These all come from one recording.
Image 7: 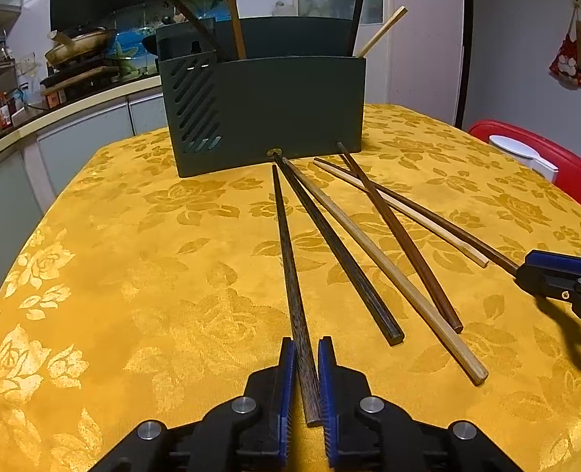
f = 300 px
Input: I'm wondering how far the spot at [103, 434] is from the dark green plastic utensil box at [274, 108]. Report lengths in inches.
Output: Approximately 11.7 inches.
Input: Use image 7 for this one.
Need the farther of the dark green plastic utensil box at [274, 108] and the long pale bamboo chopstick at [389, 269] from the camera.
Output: The dark green plastic utensil box.
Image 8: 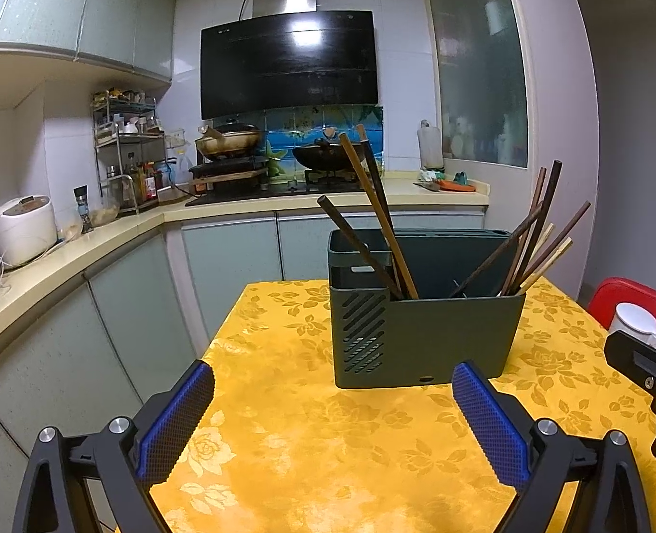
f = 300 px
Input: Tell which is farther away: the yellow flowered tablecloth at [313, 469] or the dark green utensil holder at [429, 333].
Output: The dark green utensil holder.
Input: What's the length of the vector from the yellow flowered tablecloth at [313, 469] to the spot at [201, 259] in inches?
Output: Approximately 38.0 inches.
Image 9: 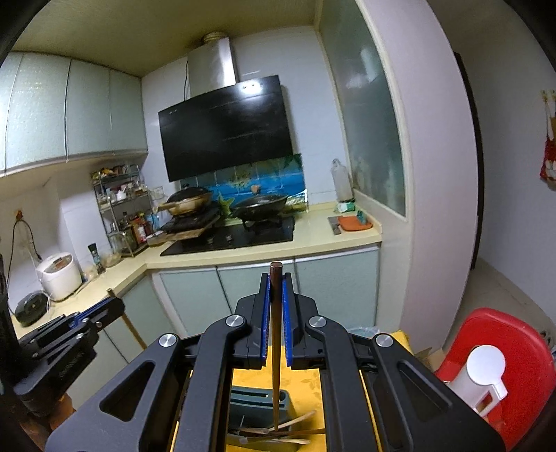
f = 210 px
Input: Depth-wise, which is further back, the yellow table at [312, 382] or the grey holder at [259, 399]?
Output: The yellow table.
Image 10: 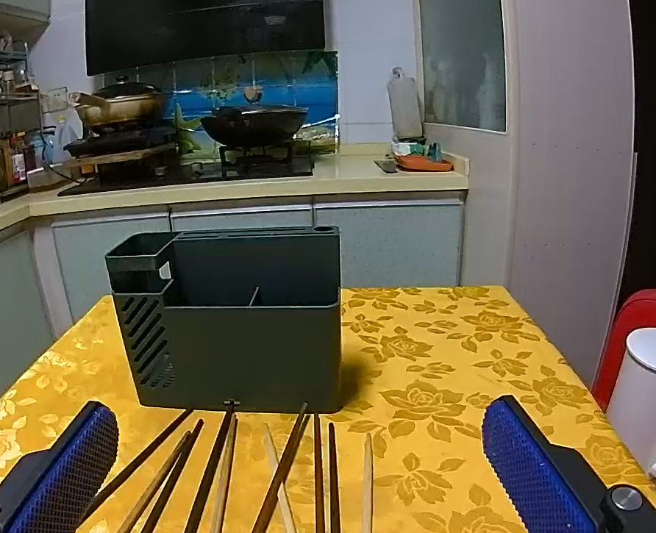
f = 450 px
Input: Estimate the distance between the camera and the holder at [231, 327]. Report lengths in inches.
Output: Approximately 15.3 inches.
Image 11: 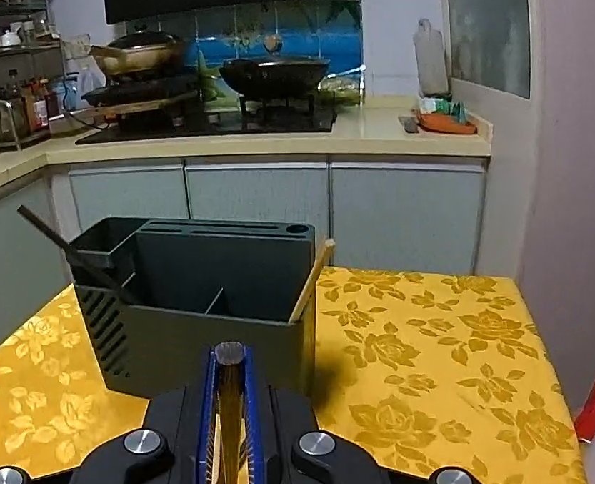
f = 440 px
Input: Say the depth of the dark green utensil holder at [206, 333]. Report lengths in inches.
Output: Approximately 13.7 inches.
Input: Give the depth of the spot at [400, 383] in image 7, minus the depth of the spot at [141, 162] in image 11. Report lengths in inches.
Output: -38.6 inches.
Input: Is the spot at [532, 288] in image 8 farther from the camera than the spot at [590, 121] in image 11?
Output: No.
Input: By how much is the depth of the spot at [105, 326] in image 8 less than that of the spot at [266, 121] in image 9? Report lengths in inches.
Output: 19.9 inches.
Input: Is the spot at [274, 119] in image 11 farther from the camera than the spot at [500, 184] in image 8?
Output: Yes.
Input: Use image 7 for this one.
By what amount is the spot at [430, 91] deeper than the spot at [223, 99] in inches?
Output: Approximately 22.2 inches.
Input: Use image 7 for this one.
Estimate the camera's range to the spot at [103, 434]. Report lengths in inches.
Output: Approximately 3.6 inches.
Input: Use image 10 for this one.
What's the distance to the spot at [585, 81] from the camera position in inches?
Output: Approximately 30.0 inches.
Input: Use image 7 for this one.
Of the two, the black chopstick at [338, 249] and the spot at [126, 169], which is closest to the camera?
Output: The black chopstick at [338, 249].
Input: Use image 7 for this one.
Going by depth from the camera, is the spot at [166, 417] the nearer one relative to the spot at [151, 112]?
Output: Yes.
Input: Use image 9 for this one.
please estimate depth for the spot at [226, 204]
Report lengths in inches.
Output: Approximately 57.5 inches.
